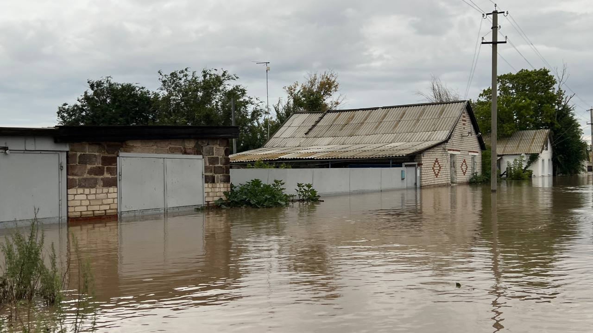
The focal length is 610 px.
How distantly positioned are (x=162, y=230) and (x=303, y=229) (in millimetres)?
3355

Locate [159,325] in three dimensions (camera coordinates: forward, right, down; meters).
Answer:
(5.83, -1.31, 1.51)

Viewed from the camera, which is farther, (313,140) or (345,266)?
(313,140)

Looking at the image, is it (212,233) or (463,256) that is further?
(212,233)

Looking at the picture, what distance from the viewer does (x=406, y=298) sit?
675 cm

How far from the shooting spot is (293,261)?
938cm

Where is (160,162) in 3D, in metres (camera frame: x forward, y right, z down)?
(19.25, -4.29, -0.13)

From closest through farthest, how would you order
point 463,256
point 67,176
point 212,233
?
point 463,256, point 212,233, point 67,176

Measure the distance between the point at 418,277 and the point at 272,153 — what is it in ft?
109

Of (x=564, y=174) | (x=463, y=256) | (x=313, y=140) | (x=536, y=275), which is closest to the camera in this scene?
(x=536, y=275)

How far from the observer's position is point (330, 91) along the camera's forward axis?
72.1 meters

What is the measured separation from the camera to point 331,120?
49688 millimetres

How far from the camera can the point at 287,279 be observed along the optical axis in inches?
313

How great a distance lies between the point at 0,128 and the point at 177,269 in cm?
861

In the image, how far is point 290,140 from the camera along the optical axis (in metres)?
47.9

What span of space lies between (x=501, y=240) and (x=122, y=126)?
37.2ft

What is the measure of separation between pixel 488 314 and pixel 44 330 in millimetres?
4163

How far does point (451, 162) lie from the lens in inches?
1692

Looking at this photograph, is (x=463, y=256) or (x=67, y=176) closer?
(x=463, y=256)

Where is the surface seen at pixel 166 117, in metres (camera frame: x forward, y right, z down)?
(55.09, -11.72, -4.37)

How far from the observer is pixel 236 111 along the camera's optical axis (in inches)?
2269

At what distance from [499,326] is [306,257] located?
4570 mm

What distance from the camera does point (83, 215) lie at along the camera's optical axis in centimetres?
1712
